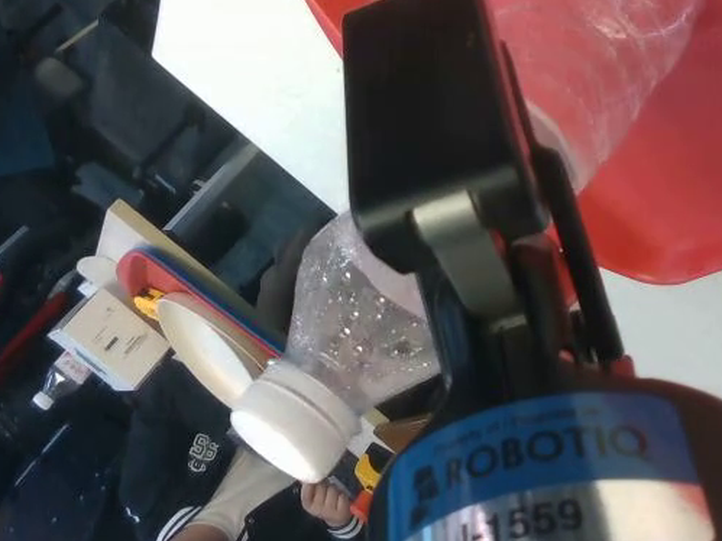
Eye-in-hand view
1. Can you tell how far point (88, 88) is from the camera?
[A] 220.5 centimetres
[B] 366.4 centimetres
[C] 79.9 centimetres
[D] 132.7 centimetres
A
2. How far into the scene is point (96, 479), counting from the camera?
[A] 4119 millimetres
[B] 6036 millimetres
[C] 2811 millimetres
A
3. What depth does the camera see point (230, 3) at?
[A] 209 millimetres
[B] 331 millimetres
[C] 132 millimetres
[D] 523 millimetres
D
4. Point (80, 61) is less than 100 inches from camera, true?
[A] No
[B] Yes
B
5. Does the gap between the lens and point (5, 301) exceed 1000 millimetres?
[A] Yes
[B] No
A
